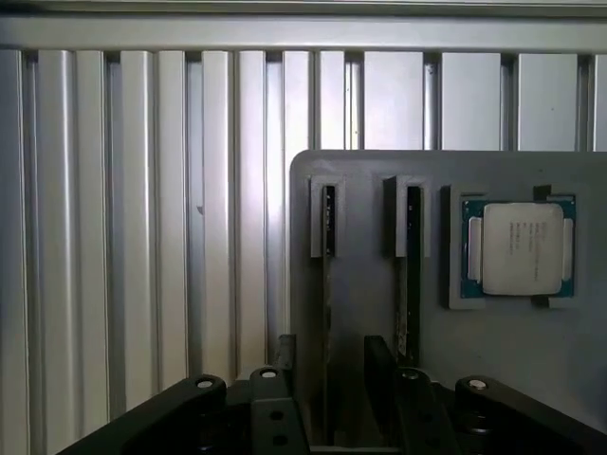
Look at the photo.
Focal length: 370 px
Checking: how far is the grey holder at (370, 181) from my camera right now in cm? The depth of the grey holder at (370, 181) is 18.0 cm.
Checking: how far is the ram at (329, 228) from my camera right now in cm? The depth of the ram at (329, 228) is 16.0 cm.
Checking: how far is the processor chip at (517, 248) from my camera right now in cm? The depth of the processor chip at (517, 248) is 16.9 cm.
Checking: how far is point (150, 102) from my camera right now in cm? The depth of point (150, 102) is 18.7 cm.
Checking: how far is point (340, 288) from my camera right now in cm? The depth of point (340, 288) is 18.1 cm.
